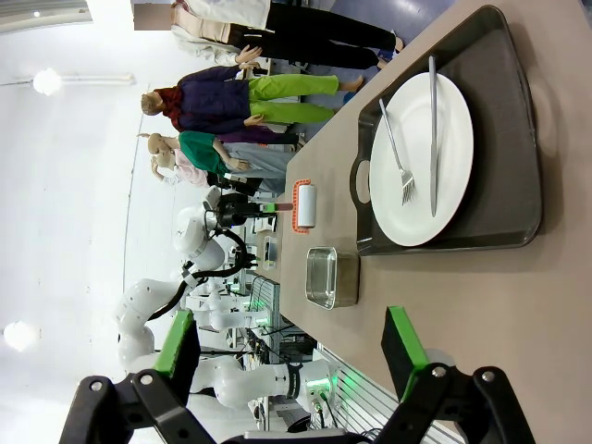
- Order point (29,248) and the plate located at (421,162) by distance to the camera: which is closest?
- The plate located at (421,162)
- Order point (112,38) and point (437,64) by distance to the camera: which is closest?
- Point (437,64)
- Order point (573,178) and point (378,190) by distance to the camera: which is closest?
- Point (573,178)
